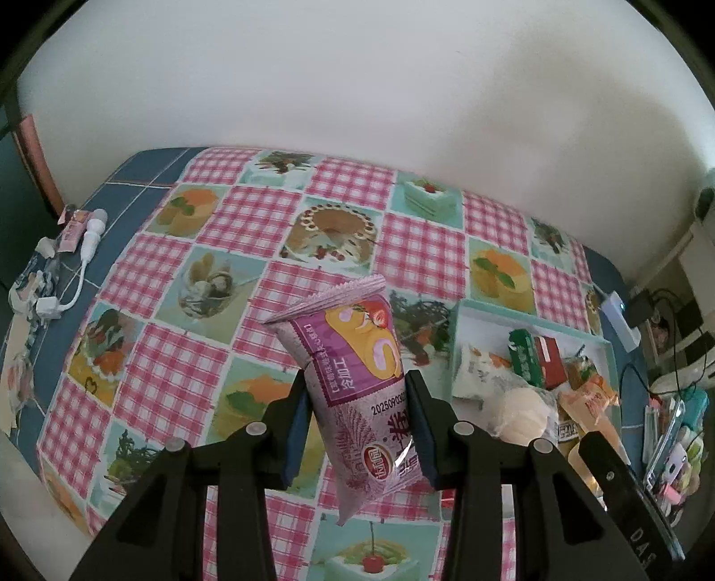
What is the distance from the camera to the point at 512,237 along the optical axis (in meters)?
0.379

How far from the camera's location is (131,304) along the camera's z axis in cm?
26.1

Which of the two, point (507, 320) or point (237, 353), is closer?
point (237, 353)

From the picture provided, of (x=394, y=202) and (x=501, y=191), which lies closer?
(x=394, y=202)

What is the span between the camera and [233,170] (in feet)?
1.251

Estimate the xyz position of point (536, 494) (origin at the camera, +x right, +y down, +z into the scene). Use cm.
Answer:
(4.6, 4.8, 4.6)

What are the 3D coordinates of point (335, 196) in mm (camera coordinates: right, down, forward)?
(-30, -159, 372)

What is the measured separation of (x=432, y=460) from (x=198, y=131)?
648mm

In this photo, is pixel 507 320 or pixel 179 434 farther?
pixel 507 320

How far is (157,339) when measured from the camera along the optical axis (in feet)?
0.808

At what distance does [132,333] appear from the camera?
243 millimetres

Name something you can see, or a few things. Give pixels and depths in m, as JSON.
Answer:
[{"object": "purple cake packet", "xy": [358, 380], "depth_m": 0.094}]

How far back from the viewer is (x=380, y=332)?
107 millimetres

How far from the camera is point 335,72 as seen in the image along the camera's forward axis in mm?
309

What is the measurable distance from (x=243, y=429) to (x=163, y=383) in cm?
22.6

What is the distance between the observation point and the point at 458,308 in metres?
0.274

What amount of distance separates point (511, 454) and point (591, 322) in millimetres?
430

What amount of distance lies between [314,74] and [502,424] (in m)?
0.518
